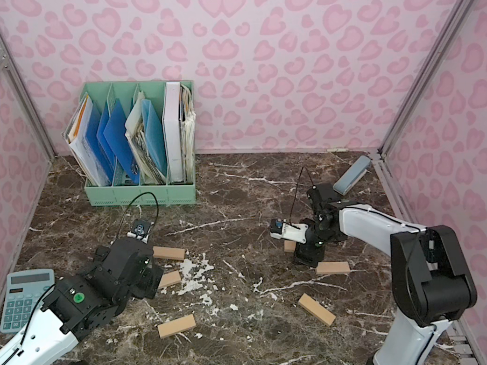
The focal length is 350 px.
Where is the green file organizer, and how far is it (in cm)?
(129, 143), 97.2 cm
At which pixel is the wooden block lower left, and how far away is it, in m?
(187, 323), 0.858 m
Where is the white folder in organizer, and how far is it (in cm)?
(172, 128), 96.1 cm
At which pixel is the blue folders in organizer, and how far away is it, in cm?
(110, 142), 100.8 cm
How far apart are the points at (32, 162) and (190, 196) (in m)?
0.553
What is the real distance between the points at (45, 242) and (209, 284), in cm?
49.2
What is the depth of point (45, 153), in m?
1.238
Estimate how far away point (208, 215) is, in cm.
106.8
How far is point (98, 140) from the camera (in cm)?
97.6
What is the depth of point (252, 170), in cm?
118.3
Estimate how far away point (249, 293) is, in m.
0.912
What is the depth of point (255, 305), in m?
0.893
